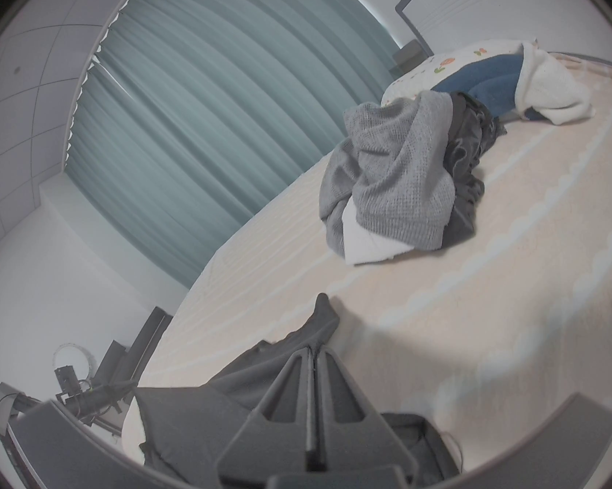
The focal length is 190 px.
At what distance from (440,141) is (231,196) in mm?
1612

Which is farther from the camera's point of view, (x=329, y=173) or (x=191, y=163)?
(x=191, y=163)

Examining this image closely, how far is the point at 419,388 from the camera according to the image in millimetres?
97

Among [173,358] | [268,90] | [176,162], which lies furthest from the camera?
[176,162]

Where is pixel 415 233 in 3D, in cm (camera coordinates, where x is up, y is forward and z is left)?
(1.0, 14.4, -9.0)

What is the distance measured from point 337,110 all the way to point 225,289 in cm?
128.1

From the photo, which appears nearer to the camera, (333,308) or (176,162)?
(333,308)

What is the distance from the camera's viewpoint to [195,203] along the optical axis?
5.223 feet

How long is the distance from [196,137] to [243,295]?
1.46m

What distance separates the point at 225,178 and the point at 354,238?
1.52 metres

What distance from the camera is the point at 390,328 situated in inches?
5.74

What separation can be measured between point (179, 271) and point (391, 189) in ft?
8.69

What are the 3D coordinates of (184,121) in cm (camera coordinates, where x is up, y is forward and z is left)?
(96.8, 117.7, 95.0)

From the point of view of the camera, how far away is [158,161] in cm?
135.4

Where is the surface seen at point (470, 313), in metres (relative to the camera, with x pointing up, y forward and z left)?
(-0.049, 0.105, -0.120)

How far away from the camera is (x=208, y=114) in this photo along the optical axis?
115.7 cm

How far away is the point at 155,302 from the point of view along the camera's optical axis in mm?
1923

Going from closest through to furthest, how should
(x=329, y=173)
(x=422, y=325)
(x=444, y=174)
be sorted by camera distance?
1. (x=422, y=325)
2. (x=444, y=174)
3. (x=329, y=173)

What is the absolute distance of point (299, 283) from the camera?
295 millimetres

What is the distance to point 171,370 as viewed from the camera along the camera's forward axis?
438mm

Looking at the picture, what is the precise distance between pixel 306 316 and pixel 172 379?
498 mm

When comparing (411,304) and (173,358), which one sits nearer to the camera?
(411,304)

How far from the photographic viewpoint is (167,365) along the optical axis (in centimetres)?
49.7
